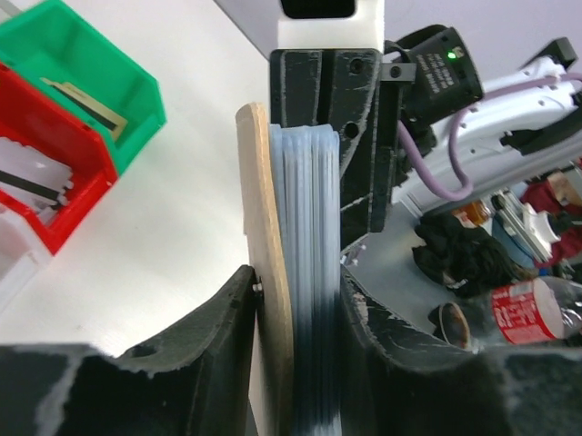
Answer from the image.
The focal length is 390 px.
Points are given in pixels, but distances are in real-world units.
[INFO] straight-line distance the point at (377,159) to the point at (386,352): 164mm
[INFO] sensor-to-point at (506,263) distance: 936mm
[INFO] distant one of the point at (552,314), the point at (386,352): the point at (552,314)
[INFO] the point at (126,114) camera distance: 537mm
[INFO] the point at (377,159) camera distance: 218mm
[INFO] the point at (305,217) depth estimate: 116mm
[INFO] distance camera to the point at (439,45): 261mm
